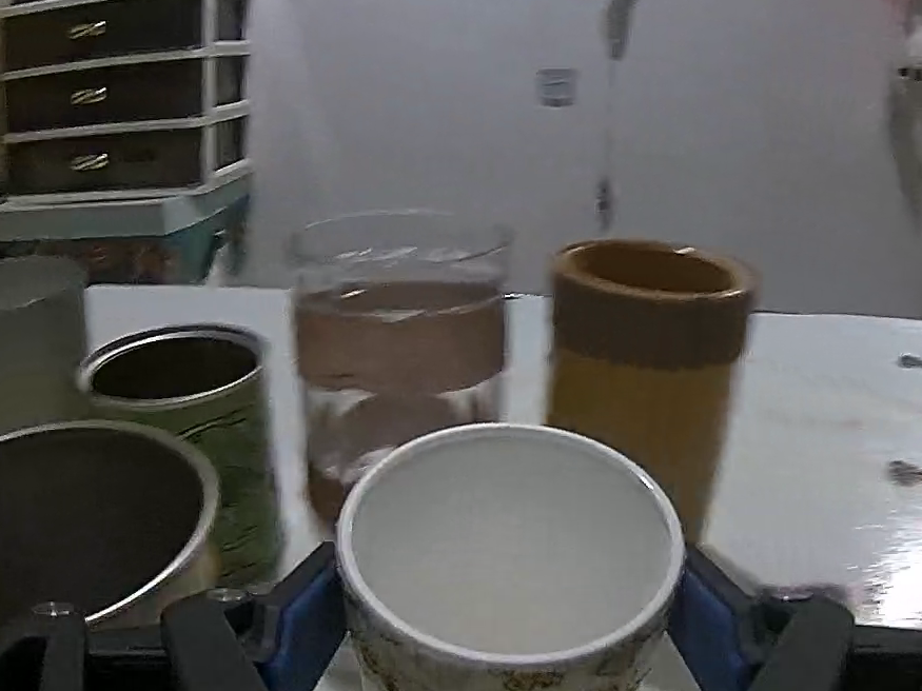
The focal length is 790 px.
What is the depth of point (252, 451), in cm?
27.7
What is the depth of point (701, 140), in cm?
113.3
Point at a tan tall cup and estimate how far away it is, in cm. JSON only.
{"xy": [647, 322], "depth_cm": 24.9}
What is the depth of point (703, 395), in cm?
26.3
